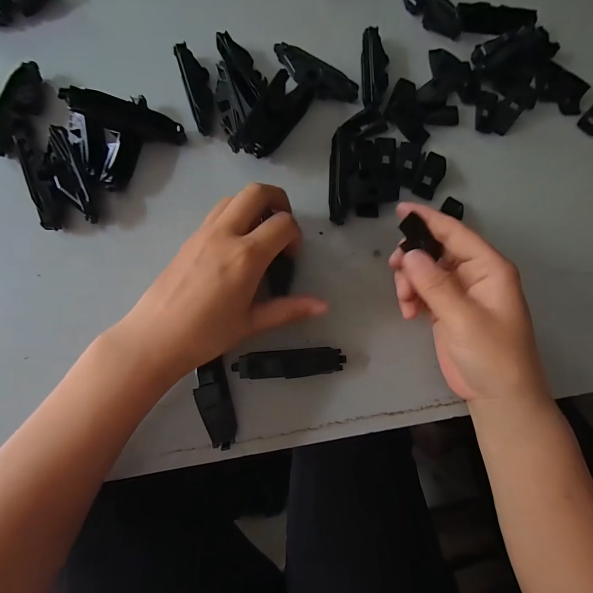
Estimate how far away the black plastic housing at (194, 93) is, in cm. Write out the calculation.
Opposite edges: (183, 42), (210, 133)
Actual size ≈ 7.9 cm
Apparent size = √((210 - 183)² + (133 - 42)²) = 95 px
Focal length ≈ 310 px
Distance from the camera = focal length × actual size / apparent size = 310 × 7.9 / 95 = 25.8 cm
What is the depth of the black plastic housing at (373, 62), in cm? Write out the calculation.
Opposite edges: (375, 26), (375, 108)
Actual size ≈ 7.1 cm
Apparent size = 108 - 26 = 82 px
Distance from the camera = focal length × actual size / apparent size = 310 × 7.1 / 82 = 26.8 cm
